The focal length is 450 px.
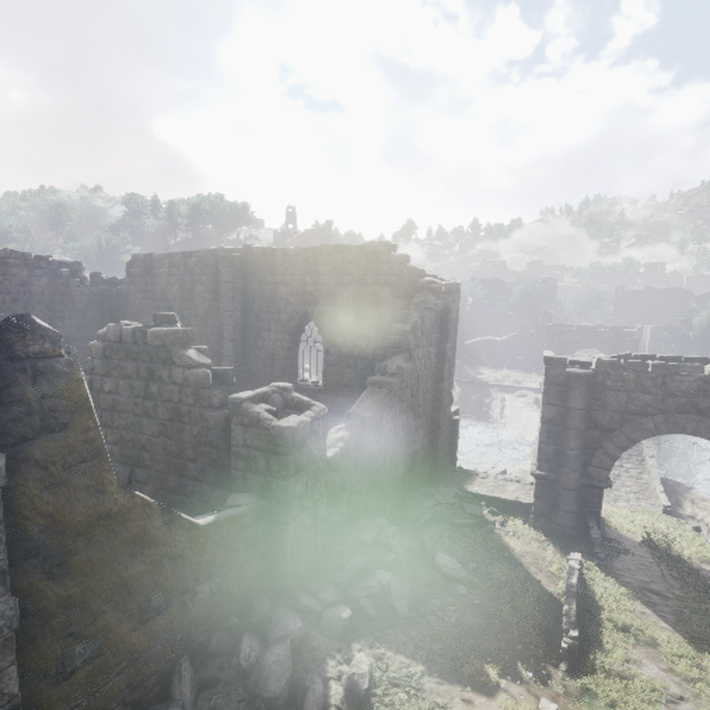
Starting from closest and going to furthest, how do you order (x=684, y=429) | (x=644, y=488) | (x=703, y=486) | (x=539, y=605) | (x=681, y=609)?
(x=539, y=605), (x=681, y=609), (x=684, y=429), (x=644, y=488), (x=703, y=486)

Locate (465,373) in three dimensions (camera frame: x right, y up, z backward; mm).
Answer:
(11977, -2054, -48334)

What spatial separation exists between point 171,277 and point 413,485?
15942 millimetres

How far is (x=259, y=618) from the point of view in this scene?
7308 mm

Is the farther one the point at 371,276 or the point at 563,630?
the point at 371,276

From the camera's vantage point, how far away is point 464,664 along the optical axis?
7365mm

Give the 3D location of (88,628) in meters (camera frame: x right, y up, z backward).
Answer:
(-3.14, -3.24, -5.19)

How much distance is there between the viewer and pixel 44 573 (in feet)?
15.5

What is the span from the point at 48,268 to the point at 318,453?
2145cm

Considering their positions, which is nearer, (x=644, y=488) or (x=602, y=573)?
(x=602, y=573)

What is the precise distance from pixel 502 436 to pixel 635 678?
28.7 metres

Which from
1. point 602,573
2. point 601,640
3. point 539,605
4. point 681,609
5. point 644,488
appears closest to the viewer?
point 601,640

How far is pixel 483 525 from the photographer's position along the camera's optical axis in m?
13.7

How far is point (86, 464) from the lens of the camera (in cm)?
512

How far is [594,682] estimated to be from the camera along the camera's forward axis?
7092 millimetres

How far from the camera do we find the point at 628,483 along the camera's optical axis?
2191cm

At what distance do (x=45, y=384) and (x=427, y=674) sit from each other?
23.6 ft

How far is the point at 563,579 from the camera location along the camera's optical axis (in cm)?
1103

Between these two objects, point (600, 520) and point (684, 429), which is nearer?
point (684, 429)

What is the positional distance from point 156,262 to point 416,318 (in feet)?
49.8

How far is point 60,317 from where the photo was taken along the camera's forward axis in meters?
23.6

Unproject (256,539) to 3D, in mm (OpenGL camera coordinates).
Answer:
(-1742, -3303, -7867)

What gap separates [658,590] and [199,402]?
1137 centimetres
